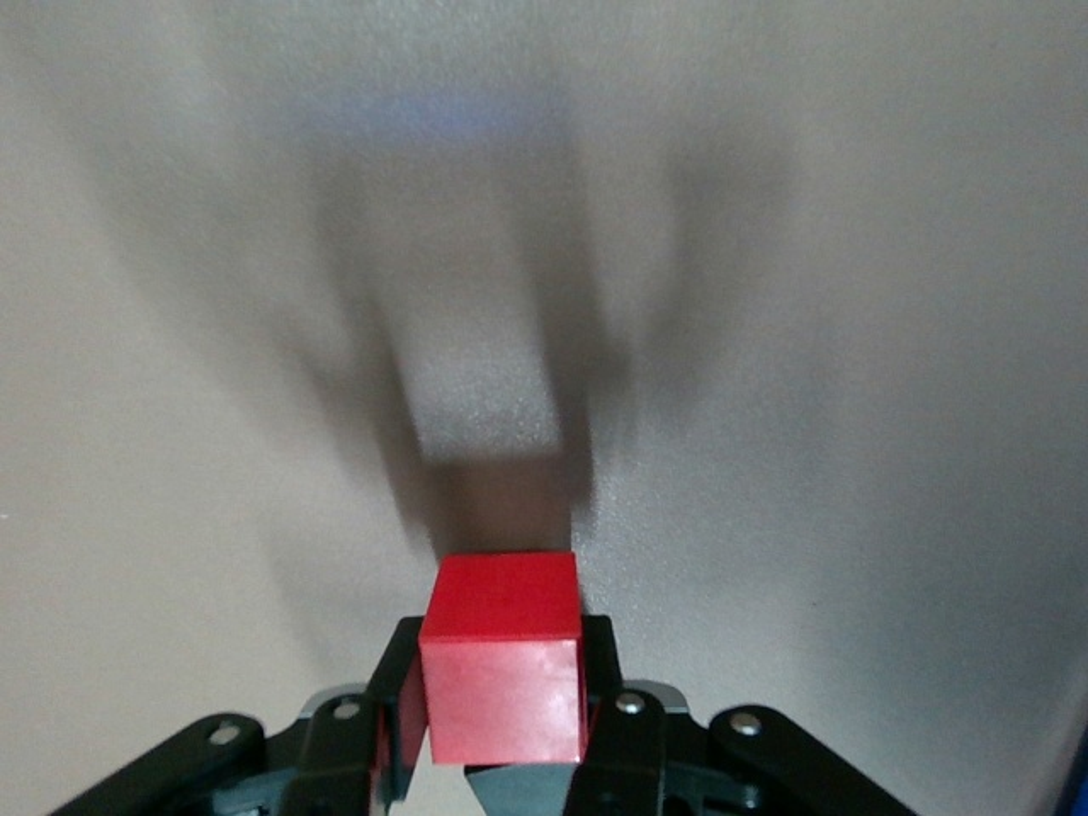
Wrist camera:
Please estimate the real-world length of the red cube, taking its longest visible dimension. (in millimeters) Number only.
48
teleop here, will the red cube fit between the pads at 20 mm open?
No.
